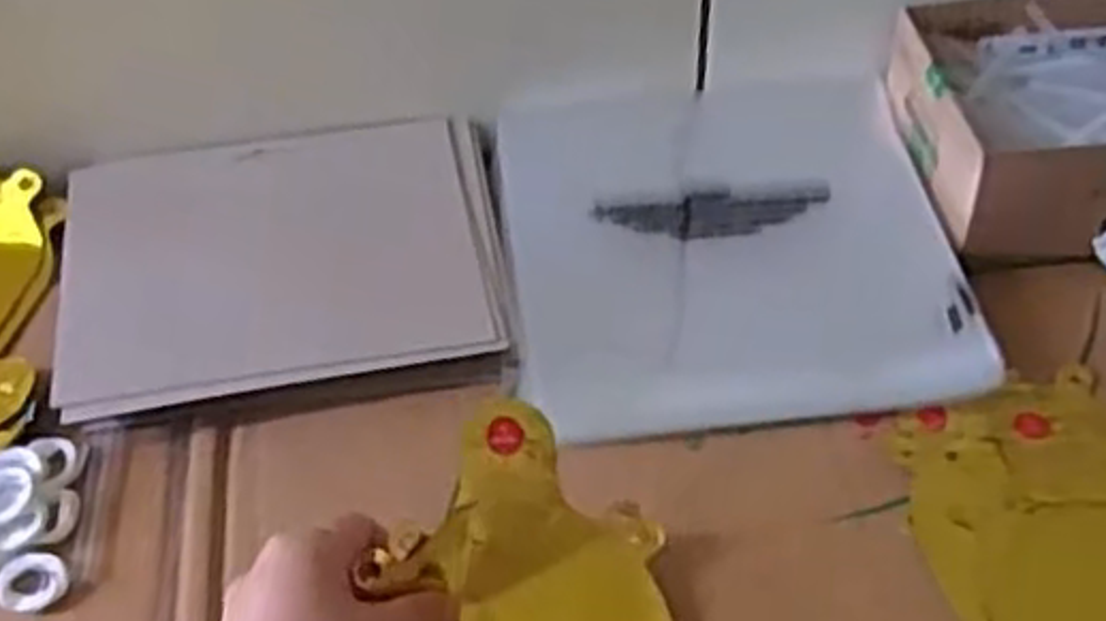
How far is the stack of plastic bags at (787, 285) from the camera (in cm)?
65.7
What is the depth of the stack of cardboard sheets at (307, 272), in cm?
65.1
